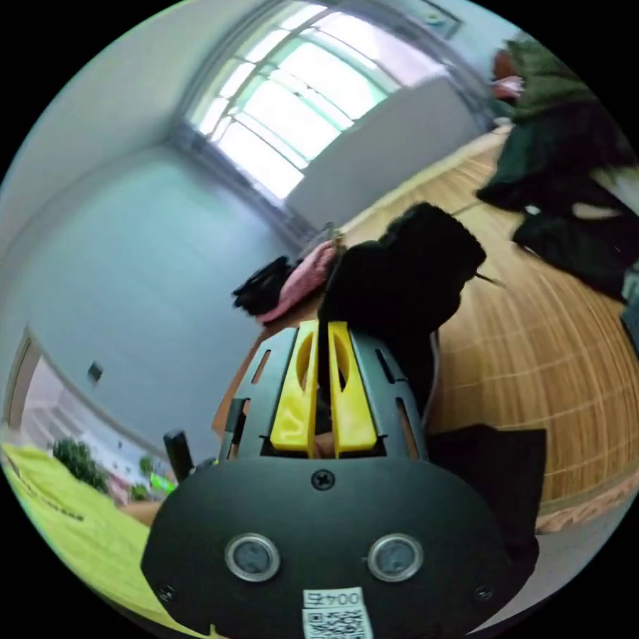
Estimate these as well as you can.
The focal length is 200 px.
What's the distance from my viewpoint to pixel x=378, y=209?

47 inches.

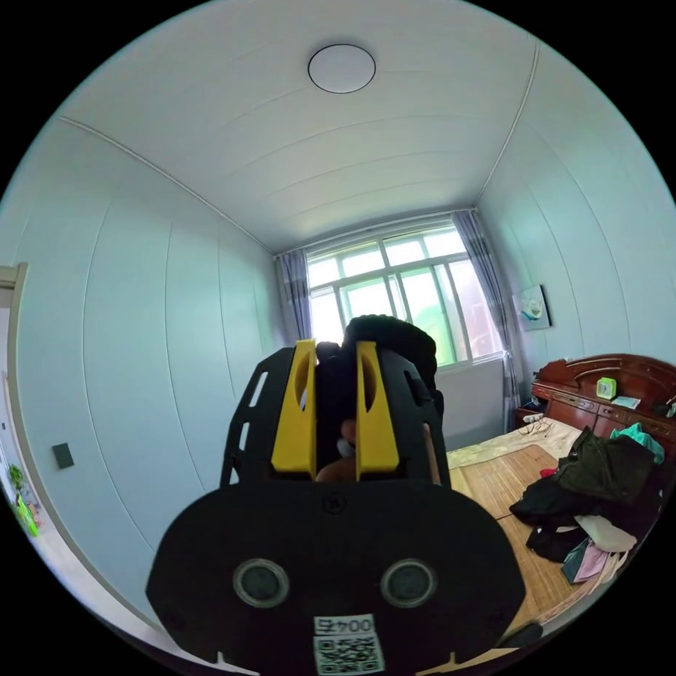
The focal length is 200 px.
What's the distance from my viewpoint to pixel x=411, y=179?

115 inches.

